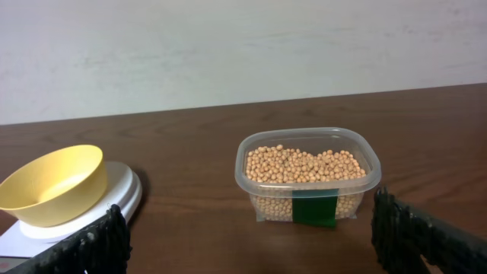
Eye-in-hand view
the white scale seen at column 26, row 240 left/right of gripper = left
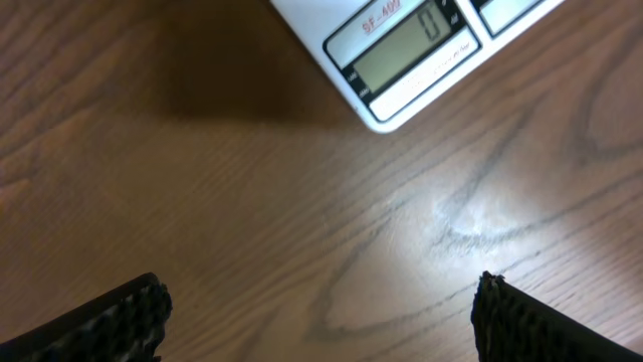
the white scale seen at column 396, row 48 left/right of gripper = right
